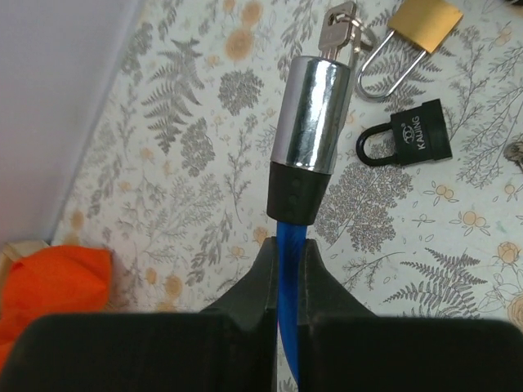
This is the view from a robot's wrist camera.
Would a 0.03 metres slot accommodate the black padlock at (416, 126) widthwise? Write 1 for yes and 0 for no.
0
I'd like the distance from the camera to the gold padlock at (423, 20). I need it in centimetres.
It's 34 centimetres away.
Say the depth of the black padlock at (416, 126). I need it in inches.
The depth is 13 inches.
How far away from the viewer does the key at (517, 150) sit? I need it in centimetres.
About 32 centimetres from the camera.
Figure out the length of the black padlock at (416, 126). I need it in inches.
3 inches, roughly.
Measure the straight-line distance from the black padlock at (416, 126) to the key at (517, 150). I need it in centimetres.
Approximately 9 centimetres.
